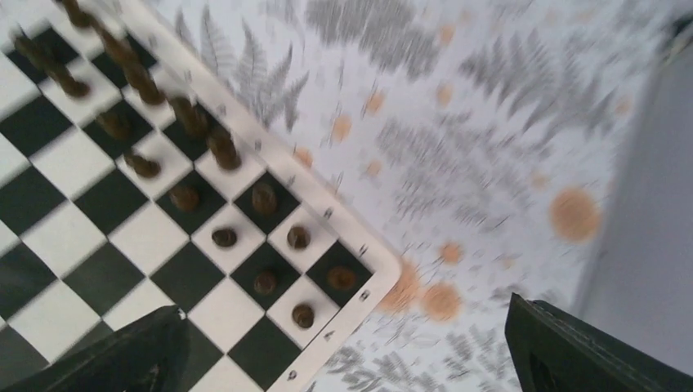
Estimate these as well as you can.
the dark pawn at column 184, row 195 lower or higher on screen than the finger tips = higher
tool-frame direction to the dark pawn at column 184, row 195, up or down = down
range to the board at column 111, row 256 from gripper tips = 21.3 cm
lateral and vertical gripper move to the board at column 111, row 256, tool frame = left: 16.5 cm, down: 6.4 cm
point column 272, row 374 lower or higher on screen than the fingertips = lower
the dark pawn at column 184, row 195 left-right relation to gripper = left
